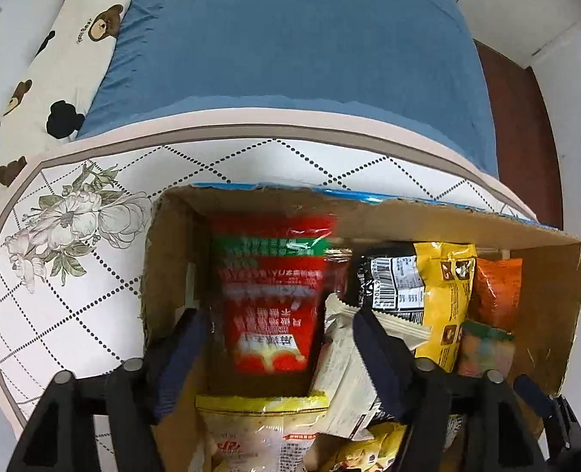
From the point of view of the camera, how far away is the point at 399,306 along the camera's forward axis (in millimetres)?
168

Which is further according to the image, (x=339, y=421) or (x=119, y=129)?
(x=119, y=129)

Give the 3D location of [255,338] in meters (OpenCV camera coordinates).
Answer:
(-0.022, 0.066, 0.160)

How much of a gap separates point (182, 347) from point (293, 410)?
10.6 cm

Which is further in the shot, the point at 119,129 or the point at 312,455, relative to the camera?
the point at 119,129

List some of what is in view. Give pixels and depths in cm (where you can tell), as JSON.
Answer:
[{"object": "blue bedsheet", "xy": [296, 35], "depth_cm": 53.2}, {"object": "cardboard box", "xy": [550, 306]}, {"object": "red snack bag", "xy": [271, 289]}, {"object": "bear-print pillow", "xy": [73, 44]}, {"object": "white table", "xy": [60, 294], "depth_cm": 15.7}]

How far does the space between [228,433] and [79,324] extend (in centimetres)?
14.7

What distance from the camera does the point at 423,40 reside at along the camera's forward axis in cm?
54.3

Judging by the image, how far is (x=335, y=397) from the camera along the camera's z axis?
5.81 inches

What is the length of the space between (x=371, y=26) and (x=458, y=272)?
2.336ft

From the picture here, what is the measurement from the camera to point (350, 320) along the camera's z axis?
15.8cm

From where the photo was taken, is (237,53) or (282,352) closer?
(282,352)

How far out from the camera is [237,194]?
0.096m

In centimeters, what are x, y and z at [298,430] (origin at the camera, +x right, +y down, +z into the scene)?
(0.7, 13.2, 14.5)

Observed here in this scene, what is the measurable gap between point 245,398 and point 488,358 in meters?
0.199

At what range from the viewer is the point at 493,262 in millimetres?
187

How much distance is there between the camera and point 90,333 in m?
0.158

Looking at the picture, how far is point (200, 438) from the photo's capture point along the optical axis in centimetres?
13.7
